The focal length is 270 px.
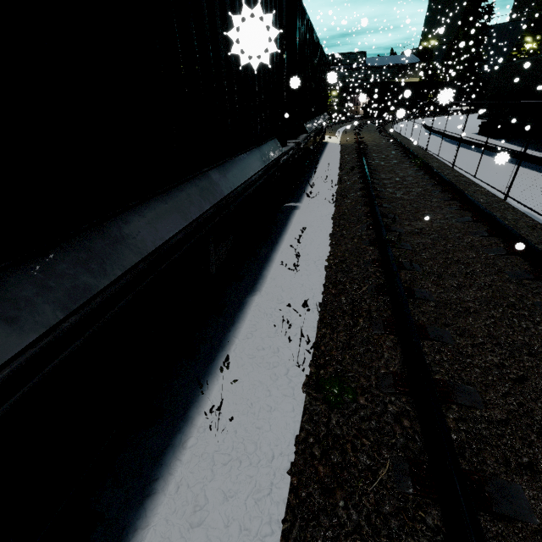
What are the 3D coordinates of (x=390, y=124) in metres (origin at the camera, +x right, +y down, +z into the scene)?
(13.15, -16.12, 29.73)

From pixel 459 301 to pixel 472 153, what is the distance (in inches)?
616

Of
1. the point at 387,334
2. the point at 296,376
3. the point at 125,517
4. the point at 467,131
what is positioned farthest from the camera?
the point at 467,131

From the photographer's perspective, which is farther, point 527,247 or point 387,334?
point 527,247

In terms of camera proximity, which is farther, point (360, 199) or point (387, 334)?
point (360, 199)

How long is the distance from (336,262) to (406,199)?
3842 millimetres

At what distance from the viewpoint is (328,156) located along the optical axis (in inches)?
507

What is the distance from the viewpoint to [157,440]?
2.04m

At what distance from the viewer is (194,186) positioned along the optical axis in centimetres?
220

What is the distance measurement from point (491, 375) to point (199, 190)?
3084mm

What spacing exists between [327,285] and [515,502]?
264cm

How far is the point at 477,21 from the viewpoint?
52.4 meters

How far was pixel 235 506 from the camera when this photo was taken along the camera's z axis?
5.80 ft

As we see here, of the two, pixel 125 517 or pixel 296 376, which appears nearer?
pixel 125 517

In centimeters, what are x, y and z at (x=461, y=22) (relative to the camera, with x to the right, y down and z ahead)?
(3669, -4775, 5206)

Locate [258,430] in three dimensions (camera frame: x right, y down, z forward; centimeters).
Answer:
(-10, 128, 217)

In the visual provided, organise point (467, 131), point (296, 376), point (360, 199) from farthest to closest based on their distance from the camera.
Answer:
point (467, 131)
point (360, 199)
point (296, 376)

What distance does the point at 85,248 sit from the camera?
129 cm

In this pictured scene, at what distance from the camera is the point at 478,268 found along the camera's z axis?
404cm

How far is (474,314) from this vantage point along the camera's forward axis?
10.4 feet

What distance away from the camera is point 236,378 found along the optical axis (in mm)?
2531

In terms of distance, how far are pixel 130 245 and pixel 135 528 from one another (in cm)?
170

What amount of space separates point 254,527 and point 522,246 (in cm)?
514
